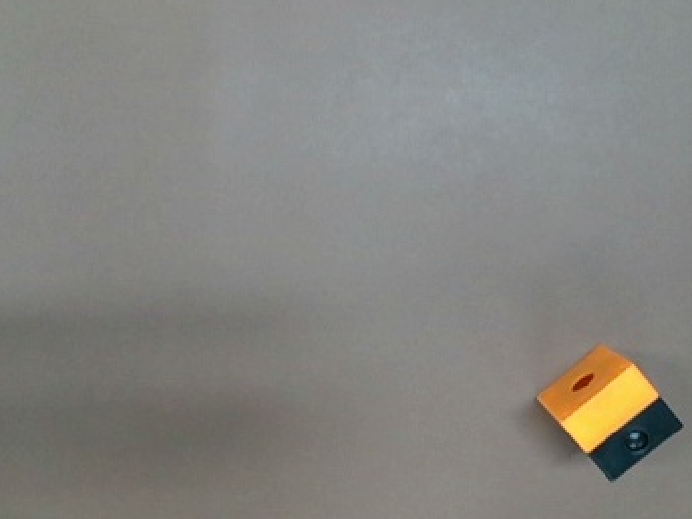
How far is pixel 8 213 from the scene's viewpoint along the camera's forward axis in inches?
24.78

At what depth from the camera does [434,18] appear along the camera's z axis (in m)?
0.618

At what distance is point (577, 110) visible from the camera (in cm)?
62.7

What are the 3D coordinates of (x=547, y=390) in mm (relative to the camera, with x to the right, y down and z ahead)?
(169, 110, 644)

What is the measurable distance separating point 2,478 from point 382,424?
332 millimetres

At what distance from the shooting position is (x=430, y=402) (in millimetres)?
649

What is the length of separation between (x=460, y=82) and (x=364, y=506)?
1.194 ft

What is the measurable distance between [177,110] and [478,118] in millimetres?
242

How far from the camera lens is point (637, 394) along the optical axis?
1.902 ft

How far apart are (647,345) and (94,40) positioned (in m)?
0.517

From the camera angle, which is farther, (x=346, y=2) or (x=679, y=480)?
(x=679, y=480)

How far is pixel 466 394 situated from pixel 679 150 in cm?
26.4

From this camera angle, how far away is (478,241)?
636mm

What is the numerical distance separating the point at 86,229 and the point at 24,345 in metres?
0.113

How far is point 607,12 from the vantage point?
619 mm

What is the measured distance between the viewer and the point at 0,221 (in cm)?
63.0

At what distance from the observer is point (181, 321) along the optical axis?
0.640m

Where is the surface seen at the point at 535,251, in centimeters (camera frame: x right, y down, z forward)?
(15.6, -0.6, 63.8)

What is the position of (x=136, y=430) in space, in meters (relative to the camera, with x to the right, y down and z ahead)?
(-0.180, 0.146, 0.648)
